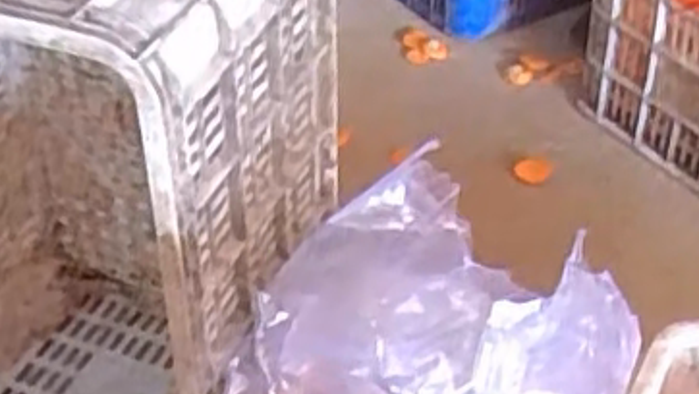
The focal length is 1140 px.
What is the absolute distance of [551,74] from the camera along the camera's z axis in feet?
5.083

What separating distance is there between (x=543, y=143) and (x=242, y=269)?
678mm

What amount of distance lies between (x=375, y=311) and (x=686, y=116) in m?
0.739

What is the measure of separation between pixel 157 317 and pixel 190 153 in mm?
452

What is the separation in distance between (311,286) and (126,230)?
1.318 ft

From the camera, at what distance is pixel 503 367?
2.245 ft

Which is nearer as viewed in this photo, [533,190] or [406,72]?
[533,190]

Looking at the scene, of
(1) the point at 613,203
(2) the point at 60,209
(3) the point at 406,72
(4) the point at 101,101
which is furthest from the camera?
(3) the point at 406,72

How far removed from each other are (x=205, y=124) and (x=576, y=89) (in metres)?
0.855

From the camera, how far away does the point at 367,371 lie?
0.777 metres

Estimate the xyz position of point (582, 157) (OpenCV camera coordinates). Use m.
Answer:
(0.284, -0.049, 1.407)

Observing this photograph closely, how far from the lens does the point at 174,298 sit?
2.494 ft

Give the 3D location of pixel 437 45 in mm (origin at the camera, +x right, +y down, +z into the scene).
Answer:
(118, -204, 1543)

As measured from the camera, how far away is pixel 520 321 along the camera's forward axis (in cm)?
68.3

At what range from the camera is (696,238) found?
1.291 meters

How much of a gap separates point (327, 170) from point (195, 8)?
0.943ft

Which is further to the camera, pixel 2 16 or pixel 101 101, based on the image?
pixel 101 101

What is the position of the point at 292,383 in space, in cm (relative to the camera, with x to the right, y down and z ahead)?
(-4.2, 13.7, 84.0)

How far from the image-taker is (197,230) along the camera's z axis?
0.760m

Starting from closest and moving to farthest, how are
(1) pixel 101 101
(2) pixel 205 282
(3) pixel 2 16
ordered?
(3) pixel 2 16
(2) pixel 205 282
(1) pixel 101 101

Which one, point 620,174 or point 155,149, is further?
point 620,174

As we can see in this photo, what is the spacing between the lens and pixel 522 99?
5.071 ft

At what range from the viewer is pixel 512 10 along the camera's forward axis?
1626 mm
